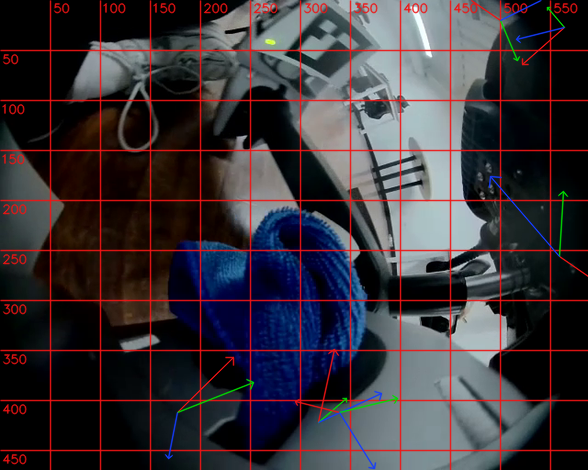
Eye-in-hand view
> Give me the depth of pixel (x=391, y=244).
2.00 m
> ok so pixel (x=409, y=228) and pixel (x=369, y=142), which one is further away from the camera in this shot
pixel (x=369, y=142)
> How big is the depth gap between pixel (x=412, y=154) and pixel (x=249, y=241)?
1.41 m
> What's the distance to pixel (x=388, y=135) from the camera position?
1.95 m
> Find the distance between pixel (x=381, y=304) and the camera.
0.11 m
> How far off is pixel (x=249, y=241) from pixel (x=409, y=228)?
2.55 m
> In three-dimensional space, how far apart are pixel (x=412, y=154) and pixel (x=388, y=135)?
0.63 m
